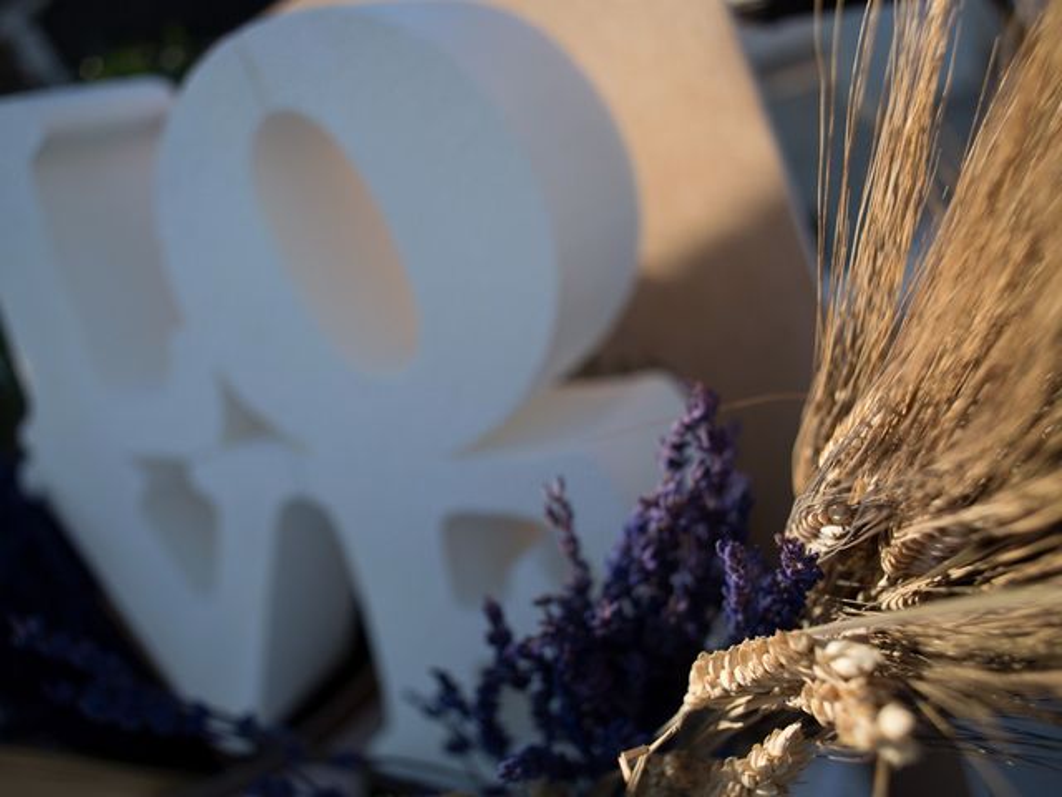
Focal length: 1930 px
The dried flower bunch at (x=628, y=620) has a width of ninety-six millimetres.
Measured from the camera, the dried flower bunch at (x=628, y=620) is five hundred seventy-three millimetres away.
